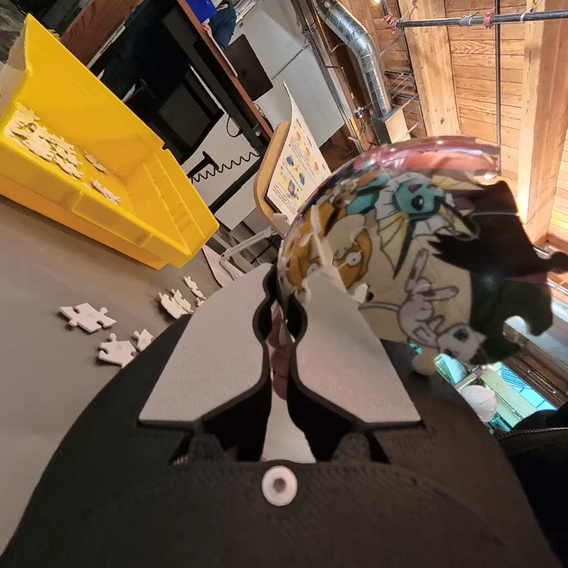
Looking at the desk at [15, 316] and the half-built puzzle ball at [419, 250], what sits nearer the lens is the half-built puzzle ball.
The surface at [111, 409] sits 6 cm from the camera.
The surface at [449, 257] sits 7 cm from the camera.
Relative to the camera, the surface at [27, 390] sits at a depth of 15 cm.
